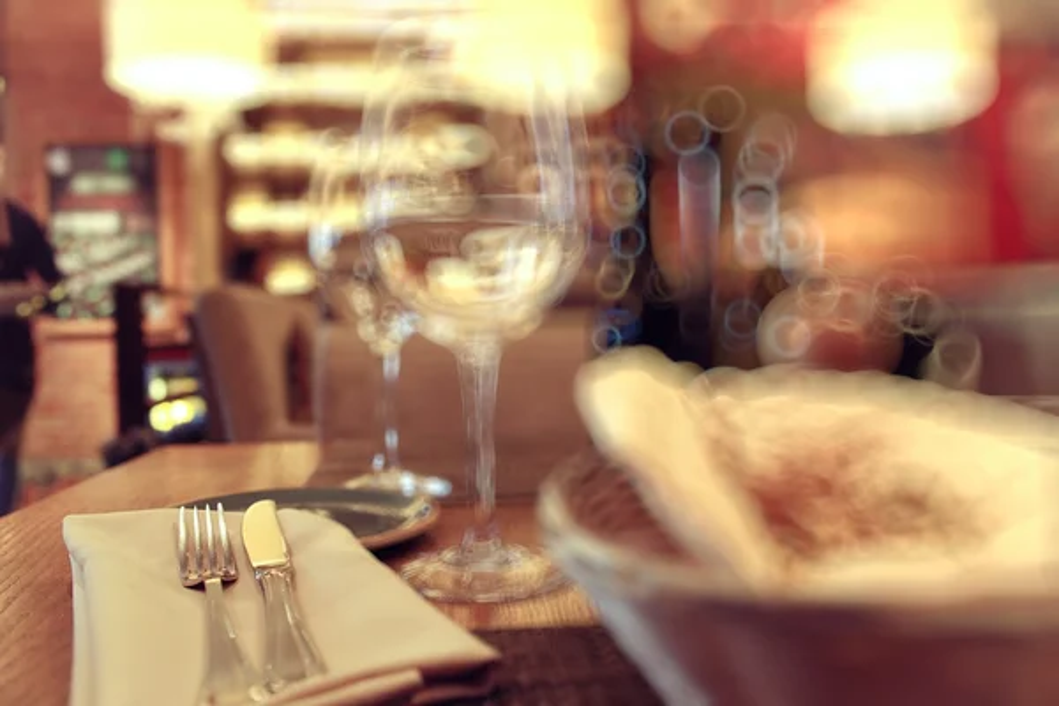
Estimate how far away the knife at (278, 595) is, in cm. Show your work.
Edge pixels: (245, 511), (298, 682)
Actual span parallel to the image plane ≈ 6.2 cm
Span in pixels = sqrt((298 - 245)^2 + (682 - 511)^2) = 179 px
Focal length ≈ 1020 px
Depth = focal length * actual span / span in pixels = 1020 * 6.2 / 179 = 35.3 cm
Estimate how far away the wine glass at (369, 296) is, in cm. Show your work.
Edge pixels: (328, 132), (408, 494)
Actual span parallel to the image plane ≈ 34.1 cm
Span in pixels = sqrt((408 - 328)^2 + (494 - 132)^2) = 371 px
Depth = focal length * actual span / span in pixels = 1020 * 34.1 / 371 = 93.8 cm
